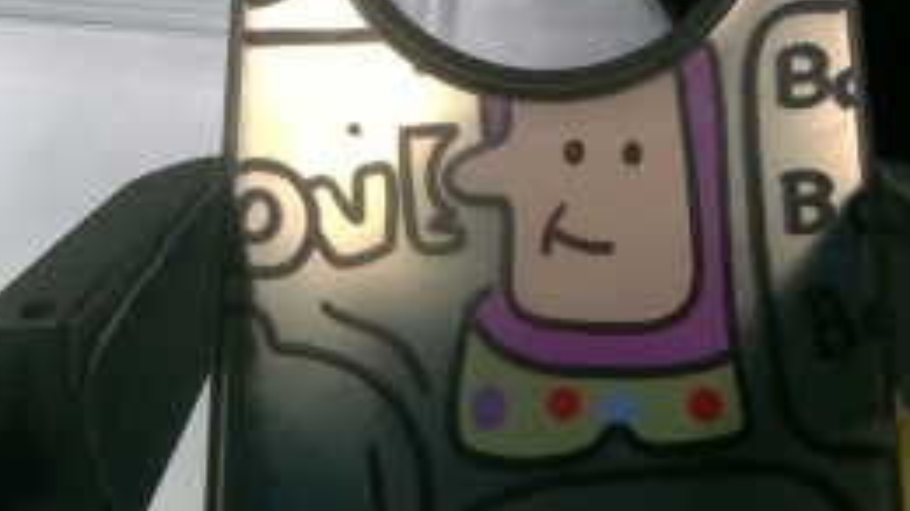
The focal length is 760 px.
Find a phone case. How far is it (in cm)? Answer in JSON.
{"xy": [551, 376], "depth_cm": 7.8}
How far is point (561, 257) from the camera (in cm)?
8.1
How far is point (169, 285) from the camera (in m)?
0.071
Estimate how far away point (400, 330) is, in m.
0.079
